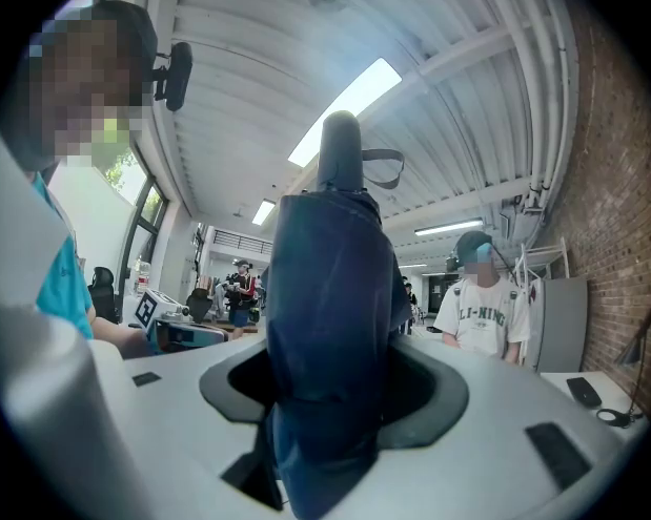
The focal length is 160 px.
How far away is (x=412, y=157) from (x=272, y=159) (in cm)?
178.4

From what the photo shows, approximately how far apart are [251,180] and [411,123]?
2398 mm

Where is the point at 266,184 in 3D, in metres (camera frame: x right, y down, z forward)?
(-1.007, -1.282, 2.454)

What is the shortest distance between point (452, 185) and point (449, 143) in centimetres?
81.3

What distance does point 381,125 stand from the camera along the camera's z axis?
1.226 metres

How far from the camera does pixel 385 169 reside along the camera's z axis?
1832mm

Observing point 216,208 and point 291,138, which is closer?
point 291,138

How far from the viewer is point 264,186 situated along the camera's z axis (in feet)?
8.227

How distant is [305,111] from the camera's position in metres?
1.187

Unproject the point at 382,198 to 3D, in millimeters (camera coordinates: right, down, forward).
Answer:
(957, -1049, 2477)

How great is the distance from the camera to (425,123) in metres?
1.065

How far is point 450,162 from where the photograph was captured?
55.95 inches

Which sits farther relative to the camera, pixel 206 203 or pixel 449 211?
pixel 206 203

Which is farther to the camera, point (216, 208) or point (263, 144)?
point (216, 208)

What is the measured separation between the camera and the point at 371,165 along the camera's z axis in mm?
1804

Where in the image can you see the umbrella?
(333, 304)

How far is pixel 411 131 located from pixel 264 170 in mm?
2008

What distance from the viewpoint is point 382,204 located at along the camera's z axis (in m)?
2.656
